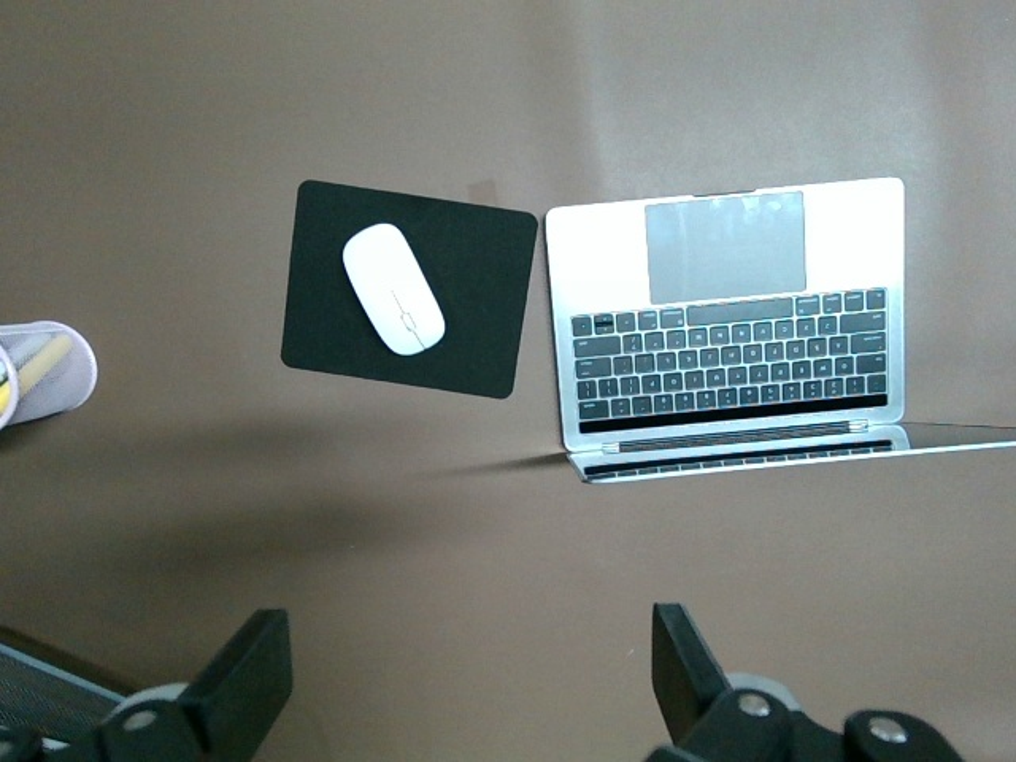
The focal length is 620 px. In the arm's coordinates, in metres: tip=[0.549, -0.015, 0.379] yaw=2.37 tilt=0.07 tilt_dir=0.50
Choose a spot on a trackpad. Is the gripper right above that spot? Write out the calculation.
Trackpad: pixel (724, 246)
Going straight down, the gripper lands at: (510, 392)
Gap right in the picture ~ 0.185 m
Gap up in the picture ~ 0.123 m
Picture right, in the arm's axes = (cos(yaw), sin(yaw)) = (cos(2.37), sin(2.37)) = (-0.717, 0.697)
Picture up, in the arm's axes = (-sin(yaw), cos(yaw)) = (-0.697, -0.717)
Move = gap right * picture right + gap up * picture up = 0.185 * (-0.717, 0.697) + 0.123 * (-0.697, -0.717) = (-0.218, 0.041) m
Target = tip + move = (0.549, -0.015) + (-0.218, 0.041) = (0.331, 0.026) m
Distance to move = sqrt((-0.218)**2 + 0.041**2) = 0.222 m
Lined up (within 0.02 m)? 0.222 >= 0.02, so no
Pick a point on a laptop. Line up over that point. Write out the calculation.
Laptop: pixel (727, 324)
Going straight down, the gripper lands at: (510, 392)
Gap right in the picture ~ 0.189 m
Gap up in the picture ~ 0.057 m
Picture right, in the arm's axes = (cos(yaw), sin(yaw)) = (cos(2.37), sin(2.37)) = (-0.717, 0.697)
Picture up, in the arm's axes = (-sin(yaw), cos(yaw)) = (-0.697, -0.717)
Move = gap right * picture right + gap up * picture up = 0.189 * (-0.717, 0.697) + 0.057 * (-0.697, -0.717) = (-0.175, 0.091) m
Target = tip + move = (0.549, -0.015) + (-0.175, 0.091) = (0.374, 0.076) m
Distance to move = sqrt((-0.175)**2 + 0.091**2) = 0.197 m
Already lined up (within 0.02 m)? 0.197 >= 0.02, so no
